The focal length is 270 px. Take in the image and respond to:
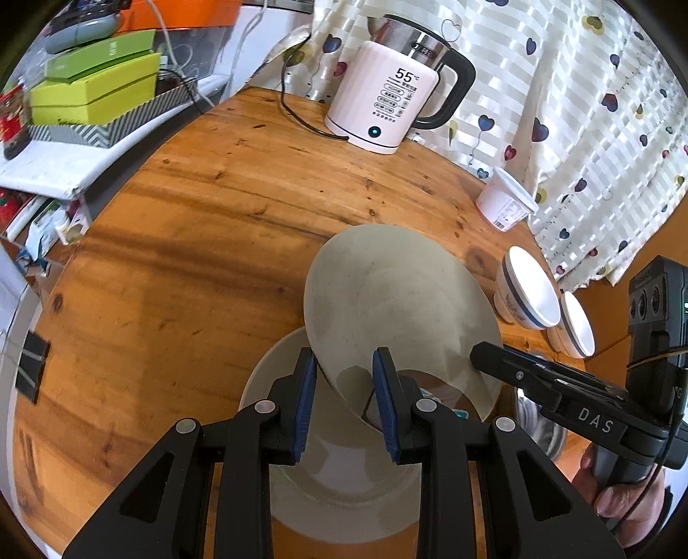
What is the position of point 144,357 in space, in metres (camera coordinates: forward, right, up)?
(0.131, -0.127, -0.044)

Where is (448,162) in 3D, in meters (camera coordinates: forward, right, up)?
(0.543, 0.253, 0.299)

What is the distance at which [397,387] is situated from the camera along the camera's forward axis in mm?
89

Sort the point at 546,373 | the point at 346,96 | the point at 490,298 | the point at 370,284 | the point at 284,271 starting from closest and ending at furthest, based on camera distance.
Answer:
the point at 546,373 < the point at 370,284 < the point at 284,271 < the point at 490,298 < the point at 346,96

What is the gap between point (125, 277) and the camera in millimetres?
149

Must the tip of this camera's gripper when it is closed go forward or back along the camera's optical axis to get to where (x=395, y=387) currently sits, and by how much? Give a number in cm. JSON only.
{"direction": "back", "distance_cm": 4.2}

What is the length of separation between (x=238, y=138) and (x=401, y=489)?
397 mm

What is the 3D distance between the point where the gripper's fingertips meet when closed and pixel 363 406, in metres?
0.028

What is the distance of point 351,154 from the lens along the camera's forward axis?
362 millimetres

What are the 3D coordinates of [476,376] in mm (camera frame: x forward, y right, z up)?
(150, 88, -57)

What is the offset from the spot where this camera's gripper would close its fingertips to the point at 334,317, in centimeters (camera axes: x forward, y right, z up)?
(0.2, -0.4, 2.0)

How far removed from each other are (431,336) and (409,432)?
10.0cm

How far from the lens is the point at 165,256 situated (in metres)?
0.172

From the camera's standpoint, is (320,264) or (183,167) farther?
(183,167)

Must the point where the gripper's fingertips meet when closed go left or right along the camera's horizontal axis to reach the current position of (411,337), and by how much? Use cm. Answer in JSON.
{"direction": "right", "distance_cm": 4.2}

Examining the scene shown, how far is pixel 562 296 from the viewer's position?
29.7cm

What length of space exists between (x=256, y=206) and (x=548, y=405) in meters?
0.269

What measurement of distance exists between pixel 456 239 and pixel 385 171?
147 millimetres

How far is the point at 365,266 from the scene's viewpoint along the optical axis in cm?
16.2

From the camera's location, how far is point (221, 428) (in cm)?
6.9

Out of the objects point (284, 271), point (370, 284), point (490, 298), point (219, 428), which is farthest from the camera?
point (490, 298)

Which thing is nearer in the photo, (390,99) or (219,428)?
(219,428)

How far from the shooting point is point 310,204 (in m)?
0.263

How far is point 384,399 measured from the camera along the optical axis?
0.284ft

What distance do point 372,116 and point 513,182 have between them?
29.7 centimetres

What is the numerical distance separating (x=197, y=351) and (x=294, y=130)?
1.135 feet

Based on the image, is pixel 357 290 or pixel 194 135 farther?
pixel 194 135
